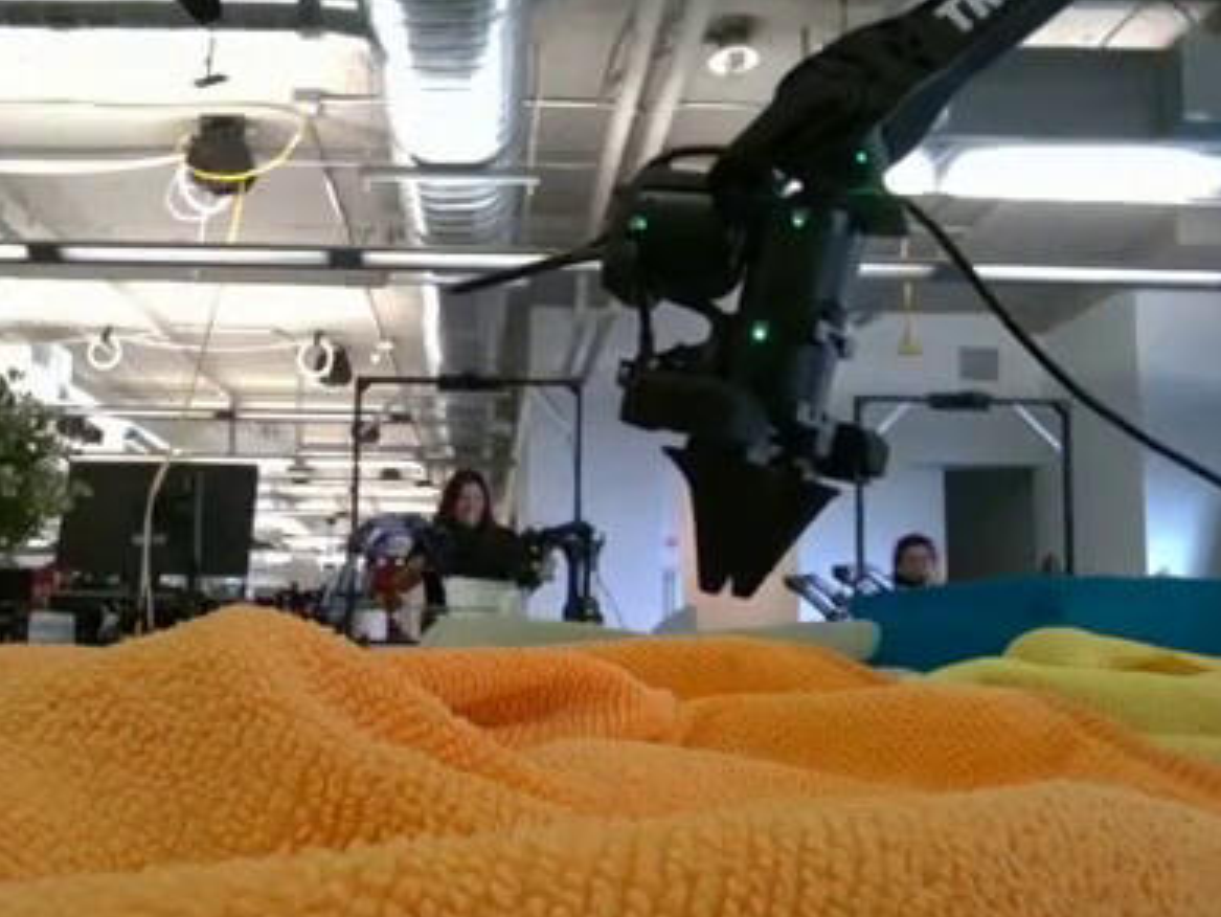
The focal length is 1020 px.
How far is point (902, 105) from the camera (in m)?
0.505
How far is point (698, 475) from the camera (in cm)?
52.7
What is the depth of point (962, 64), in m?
0.509
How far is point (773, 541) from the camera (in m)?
0.560
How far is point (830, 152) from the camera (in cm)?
51.1
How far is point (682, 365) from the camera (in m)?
0.548
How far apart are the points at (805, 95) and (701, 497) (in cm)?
20.4
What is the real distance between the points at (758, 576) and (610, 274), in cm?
18.7
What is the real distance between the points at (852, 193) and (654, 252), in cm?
10.2
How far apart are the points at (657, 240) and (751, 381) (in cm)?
9.6
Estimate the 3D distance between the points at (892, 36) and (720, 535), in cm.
26.1
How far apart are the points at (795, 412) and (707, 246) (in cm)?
10.2
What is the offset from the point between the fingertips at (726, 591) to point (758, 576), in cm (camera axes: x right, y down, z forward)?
1.9, -0.8, 0.9
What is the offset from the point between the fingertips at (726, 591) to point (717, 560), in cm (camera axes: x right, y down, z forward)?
-1.1, -1.8, -2.4
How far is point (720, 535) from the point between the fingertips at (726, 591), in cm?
4.3
